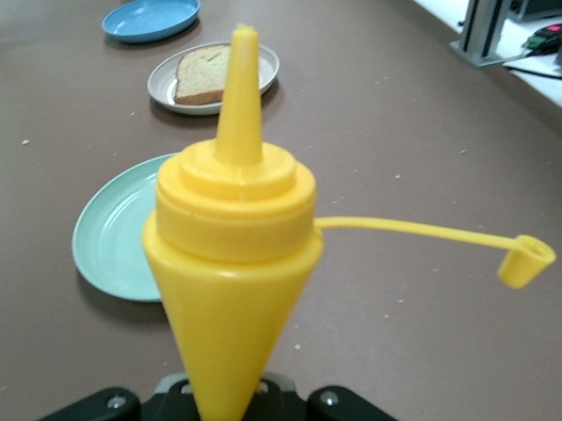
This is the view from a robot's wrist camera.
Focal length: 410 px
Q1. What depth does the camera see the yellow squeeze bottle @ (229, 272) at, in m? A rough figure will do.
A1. ~0.08 m

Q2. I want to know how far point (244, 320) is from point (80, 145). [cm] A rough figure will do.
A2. ~55 cm

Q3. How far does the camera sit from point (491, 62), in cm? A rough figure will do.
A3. ~60 cm

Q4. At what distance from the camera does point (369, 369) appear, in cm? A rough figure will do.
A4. ~31 cm

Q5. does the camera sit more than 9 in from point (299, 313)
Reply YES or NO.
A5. YES

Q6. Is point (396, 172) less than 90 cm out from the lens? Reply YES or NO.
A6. YES

